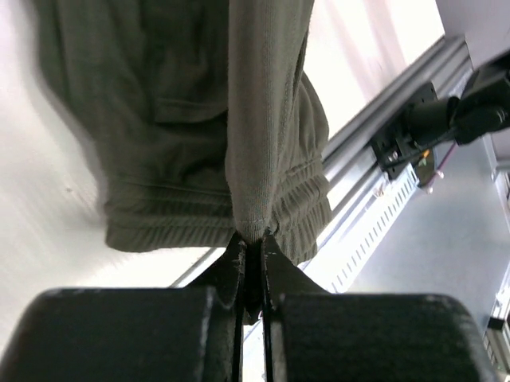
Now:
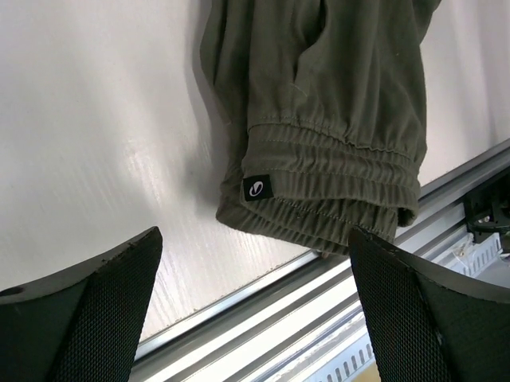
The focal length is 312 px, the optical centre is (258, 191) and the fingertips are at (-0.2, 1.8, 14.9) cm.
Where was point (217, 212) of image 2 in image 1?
[105, 236]
